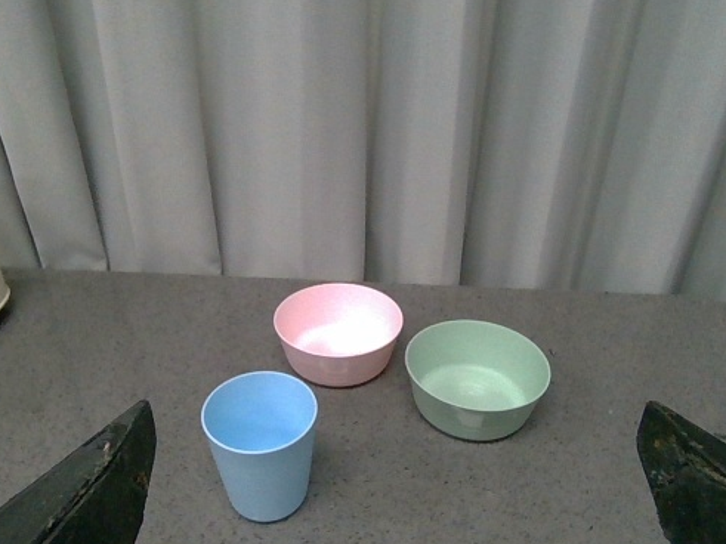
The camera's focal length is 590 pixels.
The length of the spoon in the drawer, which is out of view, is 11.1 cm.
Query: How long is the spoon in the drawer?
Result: The spoon in the drawer is 11.1 cm long.
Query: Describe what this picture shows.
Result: A blue cup, a pink bowl and a green bowl sit on a grey surface in front of a light grey curtain, with dark gripper fingers at the lower edges.
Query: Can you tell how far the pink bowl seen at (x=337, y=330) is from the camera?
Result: 60.7 cm.
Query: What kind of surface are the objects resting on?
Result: A flat, dark grey surface
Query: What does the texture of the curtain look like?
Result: Soft vertical folds
